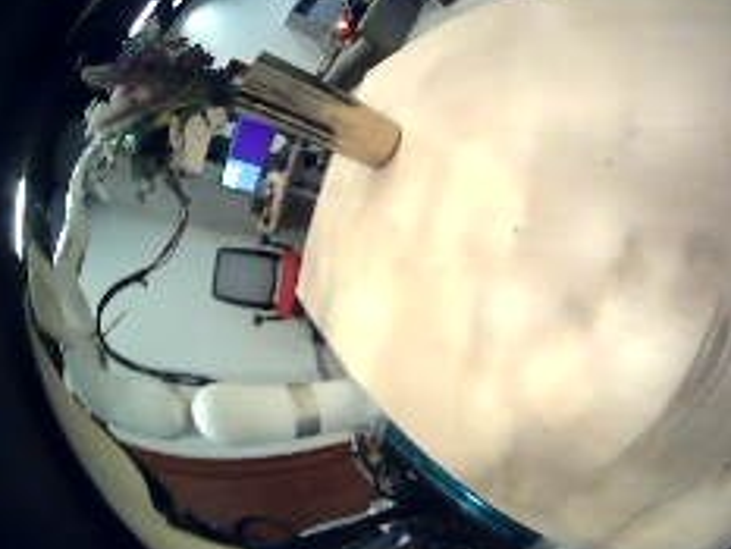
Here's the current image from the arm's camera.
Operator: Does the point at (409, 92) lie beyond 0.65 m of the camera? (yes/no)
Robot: No
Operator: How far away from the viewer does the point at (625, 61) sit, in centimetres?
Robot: Roughly 6.9 cm from the viewpoint.
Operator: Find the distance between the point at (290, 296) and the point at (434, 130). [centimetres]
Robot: Looks like 164.8 cm.
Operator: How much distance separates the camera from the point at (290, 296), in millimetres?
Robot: 1776 mm from the camera.
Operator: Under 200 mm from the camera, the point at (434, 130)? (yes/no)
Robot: No
